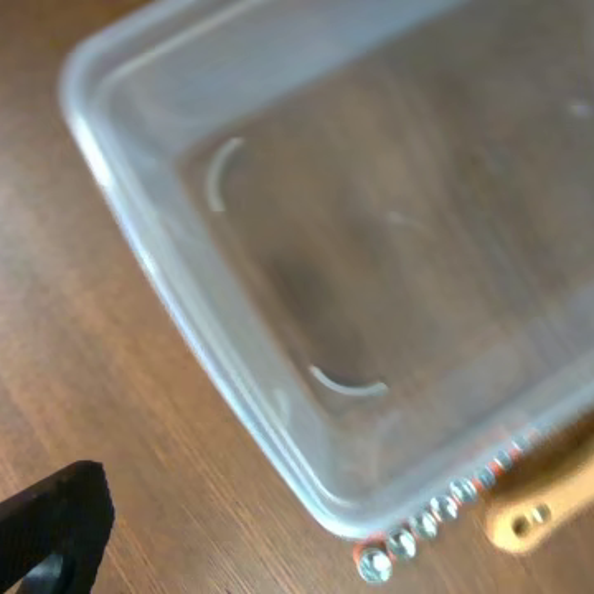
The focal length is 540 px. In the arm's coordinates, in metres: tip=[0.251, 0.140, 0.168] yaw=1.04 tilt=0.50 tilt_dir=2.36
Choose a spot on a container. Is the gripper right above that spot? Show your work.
Container: at (452, 195)
Spot straight below the gripper: (318, 372)
Gap right in the picture ≈ 0.069 m
Gap up in the picture ≈ 0.093 m
Picture right, in the arm's axes = (cos(yaw), sin(yaw)) = (cos(1.04), sin(1.04)) = (0.506, 0.862)
Picture up, in the arm's axes = (-sin(yaw), cos(yaw)) = (-0.862, 0.506)
Move = gap right · picture right + gap up · picture up = 0.069 · (0.506, 0.862) + 0.093 · (-0.862, 0.506) = (-0.045, 0.107) m
Goal = tip + move = (0.251, 0.140) + (-0.045, 0.107) = (0.206, 0.247) m
Length of the move = √((-0.045)² + 0.107²) = 0.116 m
Lined up (within 0.02 m)? 0.116 ≥ 0.02, so no
